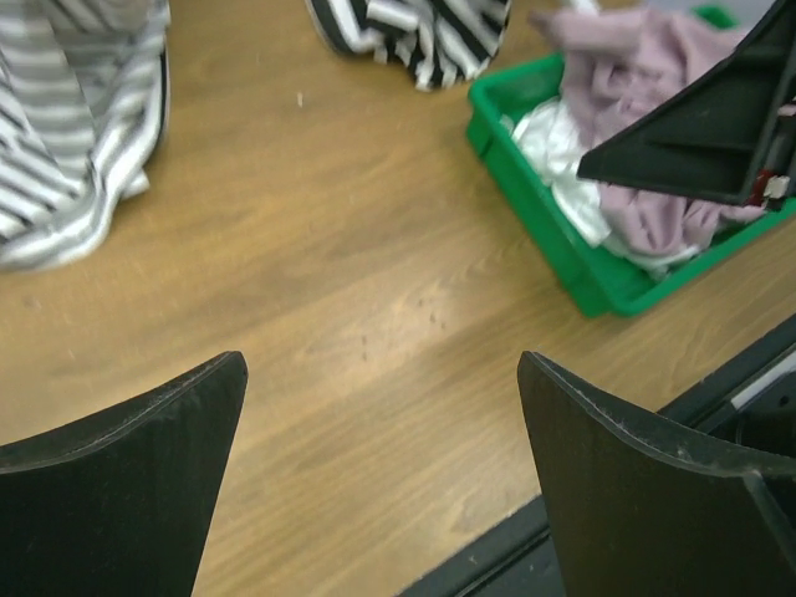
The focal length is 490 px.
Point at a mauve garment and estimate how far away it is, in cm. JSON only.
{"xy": [631, 59], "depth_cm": 46.3}
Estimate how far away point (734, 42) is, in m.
0.523
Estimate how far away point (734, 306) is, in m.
0.496
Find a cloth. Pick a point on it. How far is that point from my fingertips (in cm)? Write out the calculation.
Where the fingertips would meet: at (380, 366), depth ≈ 14.9 cm
Cloth: at (445, 40), depth ≈ 50.0 cm
Ahead = object depth - fingertip depth = 50.0 - 14.9 = 35.1 cm
Right of the fingertips ≈ 5.3 cm
Down from the fingertips ≈ -29.2 cm
Total distance = sqrt(ahead^2 + right^2 + down^2) = sqrt(35.1^2 + 5.3^2 + (-29.2)^2) = 46.0 cm
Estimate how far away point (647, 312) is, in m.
0.469
